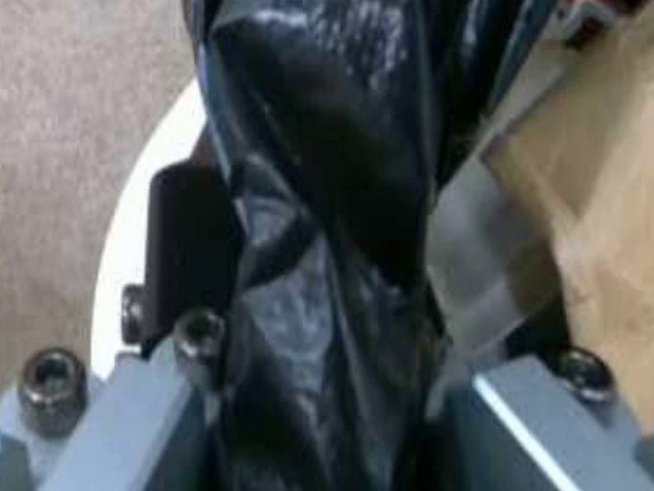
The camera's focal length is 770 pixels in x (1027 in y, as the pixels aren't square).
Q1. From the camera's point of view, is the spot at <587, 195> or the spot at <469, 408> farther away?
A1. spot at <587, 195>

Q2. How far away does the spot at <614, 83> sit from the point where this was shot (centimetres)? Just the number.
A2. 14.3

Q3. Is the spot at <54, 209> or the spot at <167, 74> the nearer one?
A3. spot at <54, 209>

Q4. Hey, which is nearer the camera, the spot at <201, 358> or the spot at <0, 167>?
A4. spot at <201, 358>

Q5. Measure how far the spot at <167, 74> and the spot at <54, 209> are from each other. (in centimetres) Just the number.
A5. 16.3

